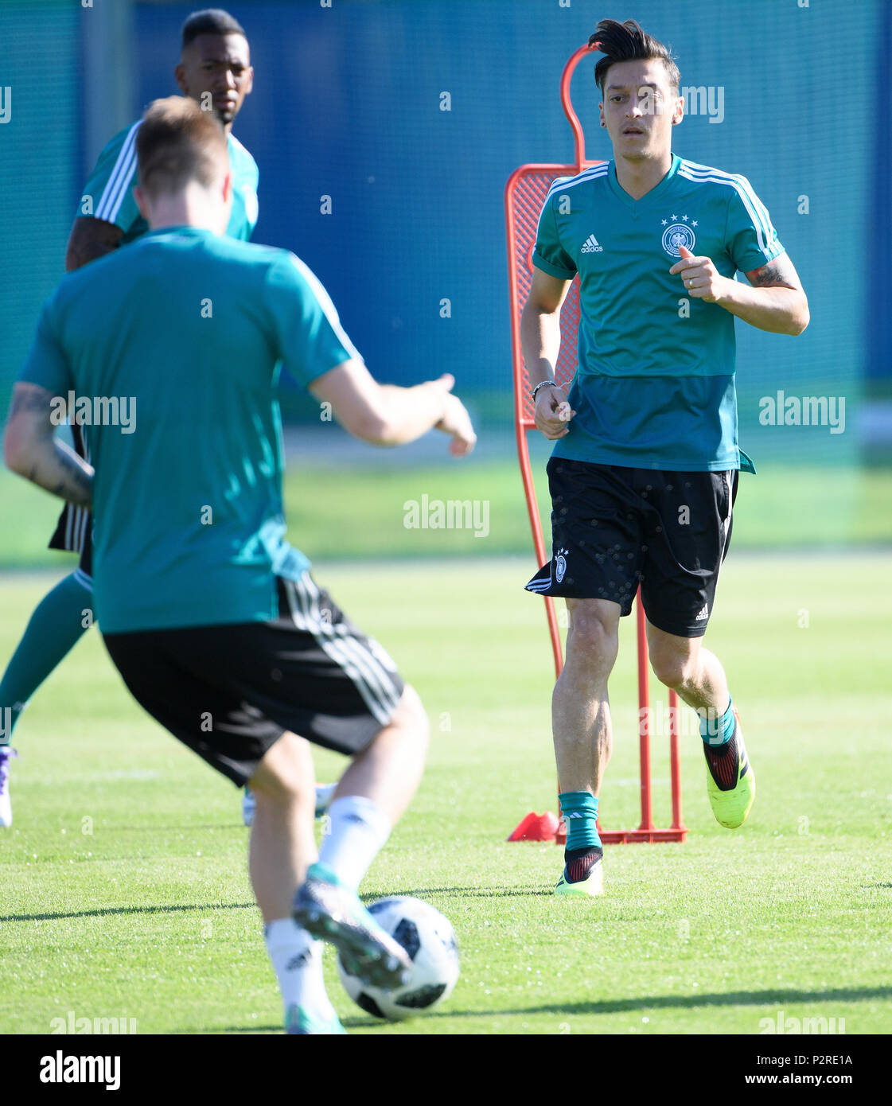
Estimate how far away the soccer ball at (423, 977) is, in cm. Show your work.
Opposite edges: (398, 895), (398, 1021)
Real size ≈ 27.8 cm
Size in the image = 1021 − 895 = 126 px
Focal length ≈ 3110 px
Distance = focal length × real size ÷ size in the image = 3110 × 27.8 ÷ 126 = 686.2 cm
